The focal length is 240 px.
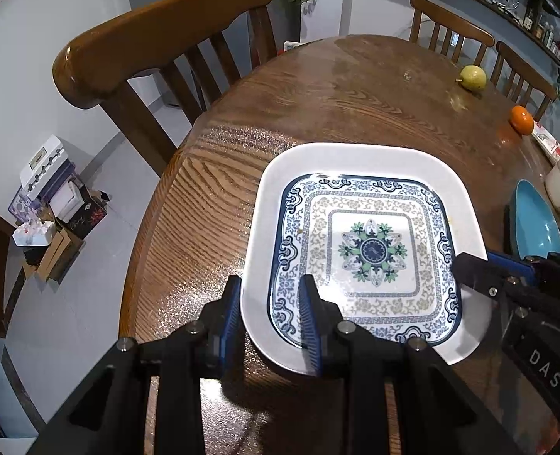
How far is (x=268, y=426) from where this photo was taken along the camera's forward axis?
0.342 feet

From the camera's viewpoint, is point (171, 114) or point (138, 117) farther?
point (171, 114)

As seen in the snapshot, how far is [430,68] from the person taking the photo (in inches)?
12.46

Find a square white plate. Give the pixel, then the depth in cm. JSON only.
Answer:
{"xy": [366, 163], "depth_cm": 16.2}

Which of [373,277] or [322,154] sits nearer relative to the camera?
[373,277]

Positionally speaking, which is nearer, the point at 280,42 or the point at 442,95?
the point at 442,95

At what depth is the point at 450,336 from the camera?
0.10 meters

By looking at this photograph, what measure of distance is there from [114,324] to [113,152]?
1.14m

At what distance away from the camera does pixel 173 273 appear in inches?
5.87

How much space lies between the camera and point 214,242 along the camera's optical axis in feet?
0.52

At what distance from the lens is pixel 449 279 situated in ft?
0.41

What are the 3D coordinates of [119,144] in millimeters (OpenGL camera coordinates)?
(-1125, 580, -1303)

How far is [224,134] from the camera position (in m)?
0.21

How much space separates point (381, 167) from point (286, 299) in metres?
0.12

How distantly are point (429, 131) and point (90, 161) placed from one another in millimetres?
1740

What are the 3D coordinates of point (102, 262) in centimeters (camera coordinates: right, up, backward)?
(-88.4, -18.0, -92.7)

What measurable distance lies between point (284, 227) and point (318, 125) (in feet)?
0.41

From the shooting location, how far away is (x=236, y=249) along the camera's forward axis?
0.516 ft
